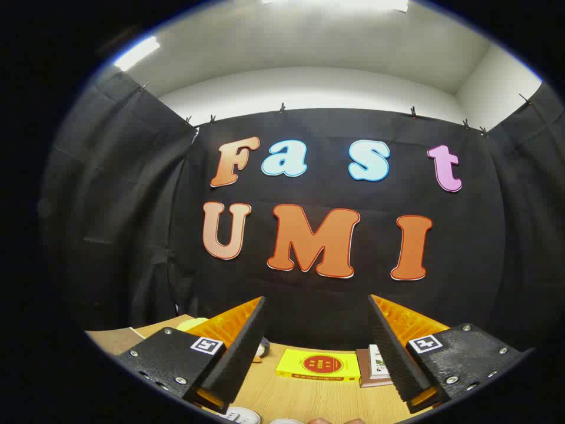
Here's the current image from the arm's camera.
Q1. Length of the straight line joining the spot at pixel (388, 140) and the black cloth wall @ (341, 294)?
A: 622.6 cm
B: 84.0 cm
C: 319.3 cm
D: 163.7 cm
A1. B

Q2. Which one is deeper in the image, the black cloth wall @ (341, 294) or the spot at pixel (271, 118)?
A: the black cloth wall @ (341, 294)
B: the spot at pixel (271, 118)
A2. B

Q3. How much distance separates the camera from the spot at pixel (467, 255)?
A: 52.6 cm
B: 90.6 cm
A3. A

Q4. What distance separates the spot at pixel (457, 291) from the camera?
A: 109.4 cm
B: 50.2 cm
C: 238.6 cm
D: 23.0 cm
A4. B

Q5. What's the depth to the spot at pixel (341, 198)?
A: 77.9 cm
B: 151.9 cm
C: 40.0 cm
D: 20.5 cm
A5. A

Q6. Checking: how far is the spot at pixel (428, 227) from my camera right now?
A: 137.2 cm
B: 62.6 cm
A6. B

